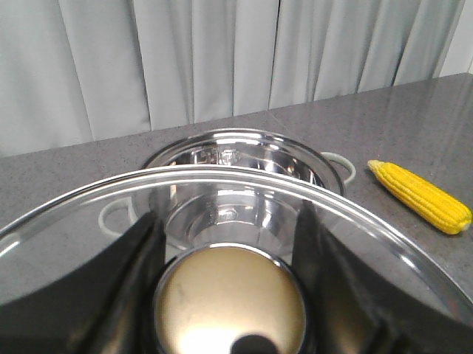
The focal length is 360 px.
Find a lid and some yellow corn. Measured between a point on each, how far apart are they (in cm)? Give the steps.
Lid: at (58, 236), depth: about 16.5 cm
Yellow corn: at (434, 204), depth: about 52.7 cm
Gap in the image plane: about 36.6 cm
Depth gap = 52.7 - 16.5 = 36.2 cm
Total distance = sqrt(gap in the image plane^2 + depth gap^2) = sqrt(36.6^2 + 36.2^2) = 51.5 cm
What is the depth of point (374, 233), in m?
0.169
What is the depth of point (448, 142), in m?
0.749
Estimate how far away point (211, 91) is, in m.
0.782
